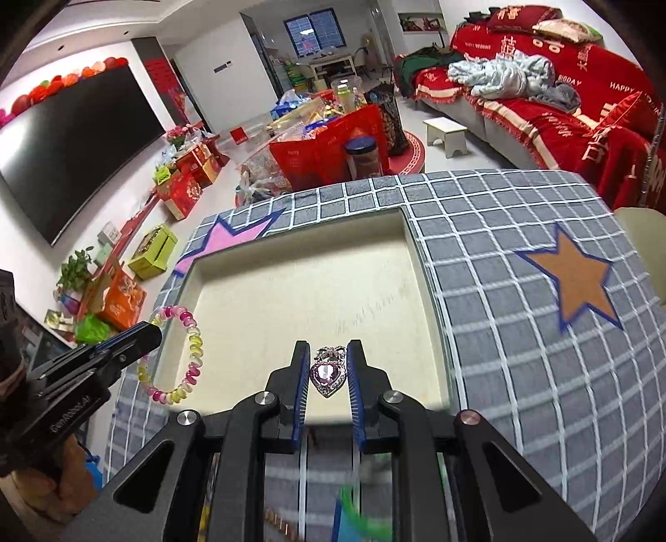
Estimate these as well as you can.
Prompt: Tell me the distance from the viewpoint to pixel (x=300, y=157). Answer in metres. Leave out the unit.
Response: 0.64

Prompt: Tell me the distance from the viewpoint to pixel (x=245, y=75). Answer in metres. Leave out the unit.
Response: 3.14

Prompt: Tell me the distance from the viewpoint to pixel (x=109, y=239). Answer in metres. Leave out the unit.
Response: 1.40

